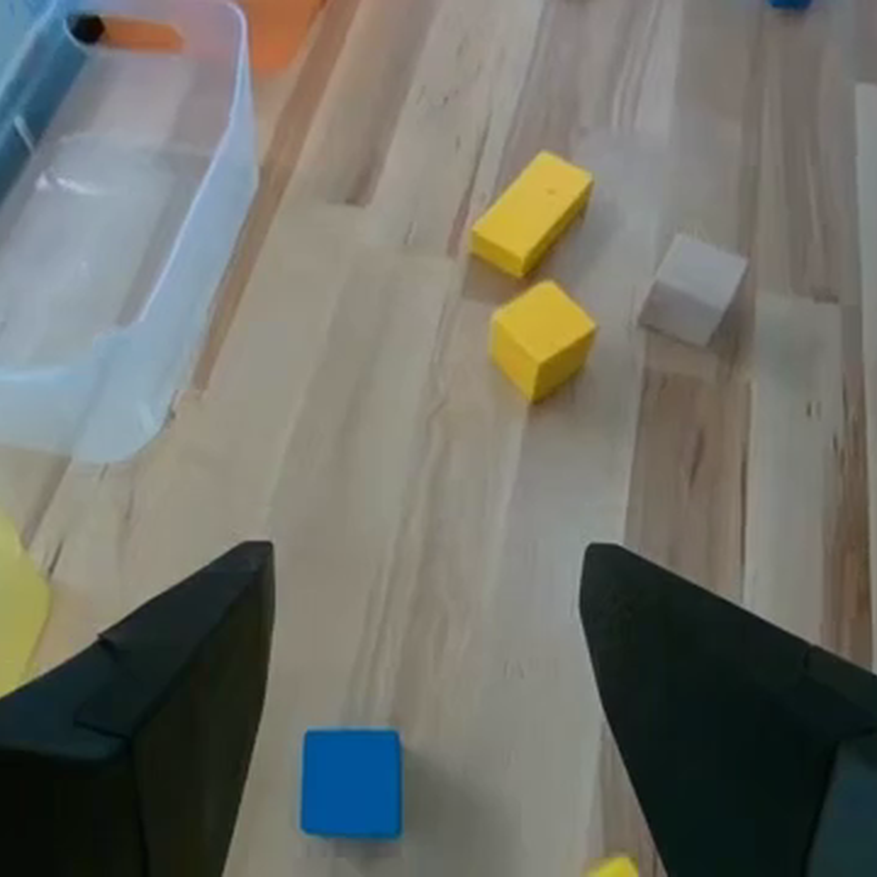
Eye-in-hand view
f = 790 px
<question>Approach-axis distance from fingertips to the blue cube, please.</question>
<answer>approximately 0.092 m</answer>
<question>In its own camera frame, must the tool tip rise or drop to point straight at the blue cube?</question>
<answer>down</answer>
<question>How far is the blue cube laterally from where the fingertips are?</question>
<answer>left by 0.015 m</answer>
